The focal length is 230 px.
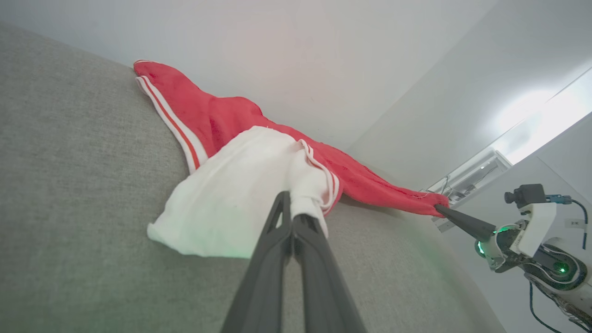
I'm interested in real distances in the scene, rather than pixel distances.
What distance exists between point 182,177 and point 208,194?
0.178 feet

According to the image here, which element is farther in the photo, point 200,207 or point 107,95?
point 107,95

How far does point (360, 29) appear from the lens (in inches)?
18.17

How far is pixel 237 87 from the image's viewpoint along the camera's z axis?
1.519 ft

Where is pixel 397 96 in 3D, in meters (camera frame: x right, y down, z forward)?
(0.297, -0.174, 0.647)

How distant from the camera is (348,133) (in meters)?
0.704

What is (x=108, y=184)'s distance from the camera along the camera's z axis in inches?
5.58

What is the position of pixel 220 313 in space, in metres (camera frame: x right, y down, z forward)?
(-0.043, 0.092, 0.128)

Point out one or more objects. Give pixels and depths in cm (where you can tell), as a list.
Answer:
- metal fixture (467, 181)
- pale wall (324, 46): 46.4 cm

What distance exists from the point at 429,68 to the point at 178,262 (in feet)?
2.328

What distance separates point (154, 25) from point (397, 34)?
0.474 metres

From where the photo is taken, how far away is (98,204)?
5.12 inches

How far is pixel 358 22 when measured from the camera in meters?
0.450

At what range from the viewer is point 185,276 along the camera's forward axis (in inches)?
5.15

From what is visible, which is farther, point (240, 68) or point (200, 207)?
point (240, 68)

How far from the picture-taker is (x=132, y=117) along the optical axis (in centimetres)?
19.6

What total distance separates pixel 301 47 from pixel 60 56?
0.363m

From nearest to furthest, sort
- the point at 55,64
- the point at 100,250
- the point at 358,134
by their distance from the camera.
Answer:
the point at 100,250 → the point at 55,64 → the point at 358,134
